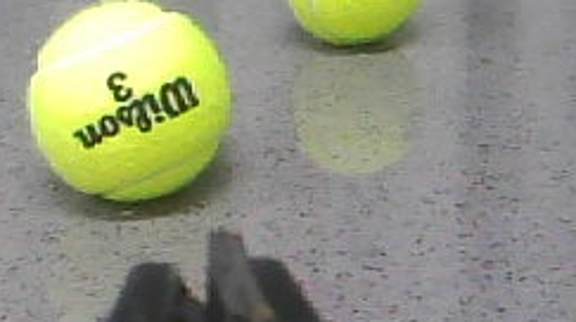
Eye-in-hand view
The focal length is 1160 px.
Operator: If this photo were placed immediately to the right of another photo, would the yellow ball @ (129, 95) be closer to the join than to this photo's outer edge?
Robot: Yes.
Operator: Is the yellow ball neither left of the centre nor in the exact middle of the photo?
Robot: No.
